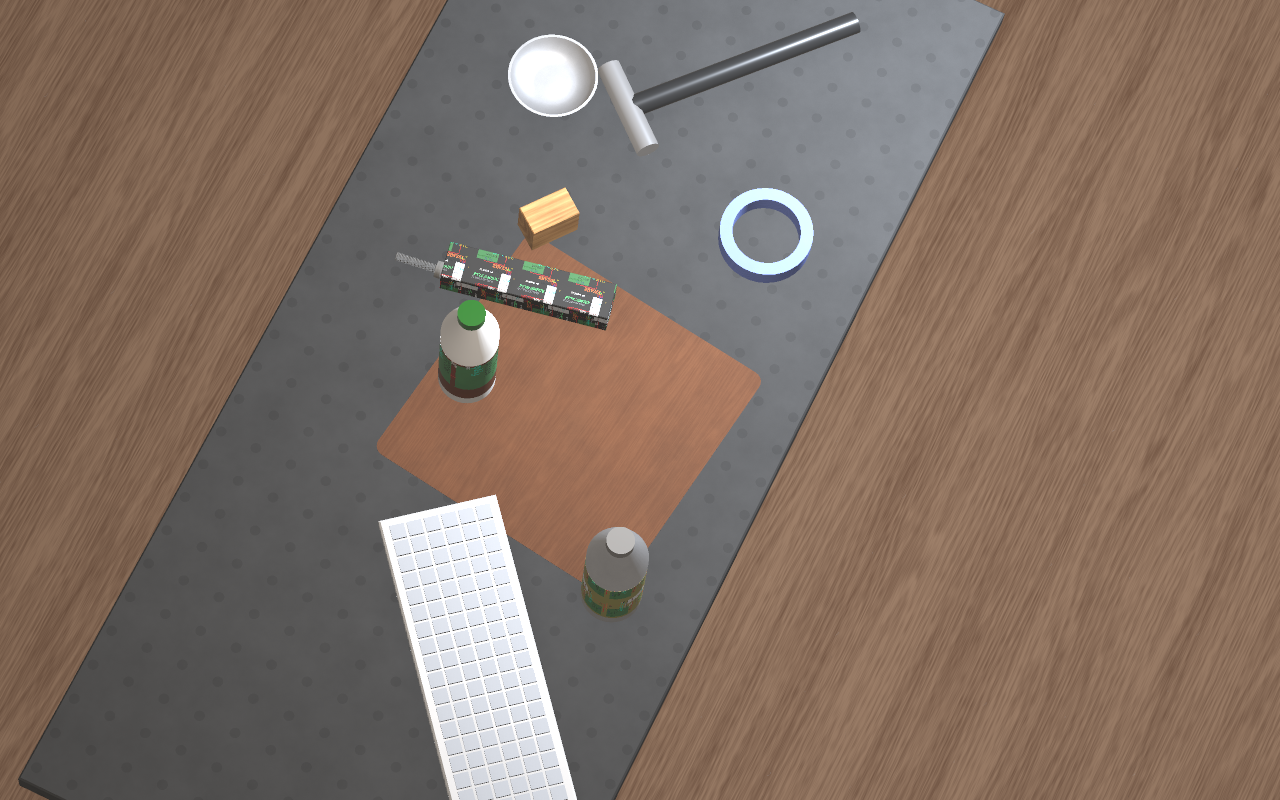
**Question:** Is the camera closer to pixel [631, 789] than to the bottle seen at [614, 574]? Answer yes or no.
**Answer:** no

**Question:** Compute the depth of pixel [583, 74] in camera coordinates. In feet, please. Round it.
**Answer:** About 17 feet.

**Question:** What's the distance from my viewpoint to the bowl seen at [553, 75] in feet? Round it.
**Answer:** About 17 feet.

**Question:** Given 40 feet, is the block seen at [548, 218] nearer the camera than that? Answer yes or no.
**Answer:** yes

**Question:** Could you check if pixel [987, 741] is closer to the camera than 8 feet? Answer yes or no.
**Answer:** no

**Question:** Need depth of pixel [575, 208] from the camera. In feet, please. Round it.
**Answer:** Its depth is about 17 feet.

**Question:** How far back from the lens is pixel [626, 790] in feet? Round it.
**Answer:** 19 feet or so.

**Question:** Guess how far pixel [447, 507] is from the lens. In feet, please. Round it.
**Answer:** Roughly 16 feet from the viewpoint.

